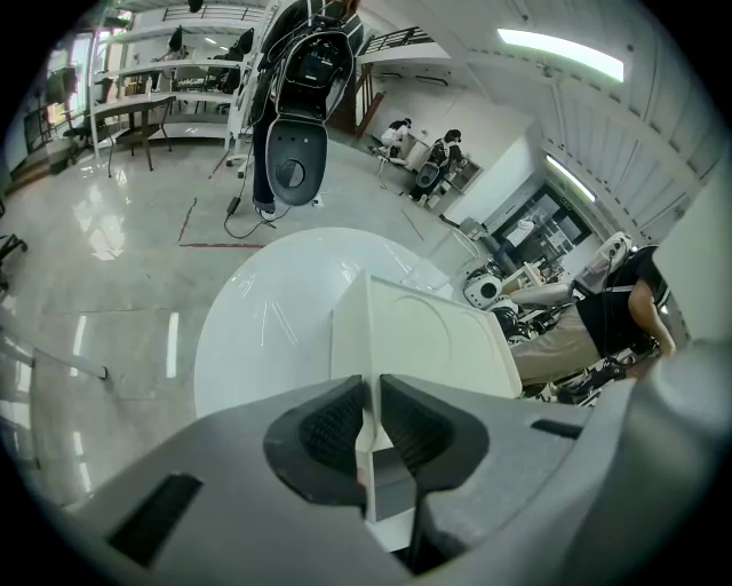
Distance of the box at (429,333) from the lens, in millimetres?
Approximately 166mm.
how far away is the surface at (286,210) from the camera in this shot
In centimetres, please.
Approximately 122.9cm.
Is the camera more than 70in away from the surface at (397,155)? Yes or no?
yes
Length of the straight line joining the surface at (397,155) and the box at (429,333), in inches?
Around 175.8in.
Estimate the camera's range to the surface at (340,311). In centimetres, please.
Close to 17.5cm.
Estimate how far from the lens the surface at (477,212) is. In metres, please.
3.333m, roughly.
